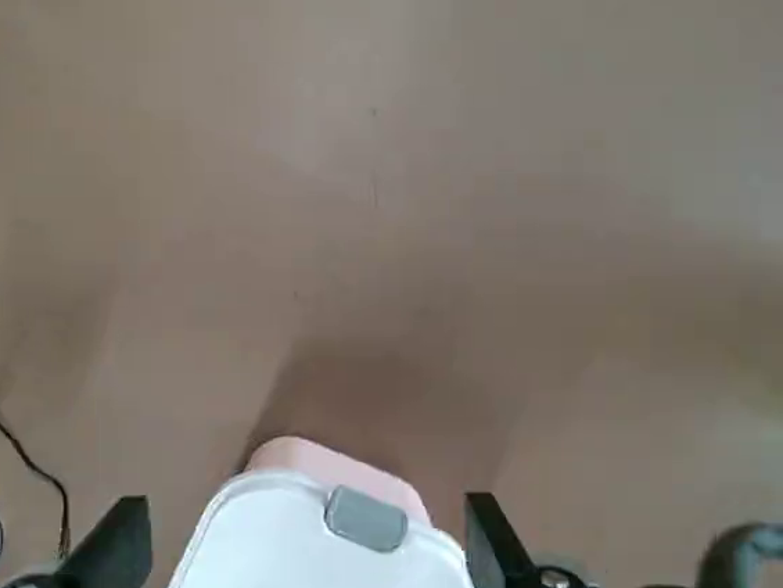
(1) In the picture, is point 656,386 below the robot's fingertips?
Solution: no
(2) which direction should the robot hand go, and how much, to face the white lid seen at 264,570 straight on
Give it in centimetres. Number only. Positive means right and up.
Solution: -5.4, -18.2
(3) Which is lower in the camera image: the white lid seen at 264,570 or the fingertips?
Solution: the white lid seen at 264,570
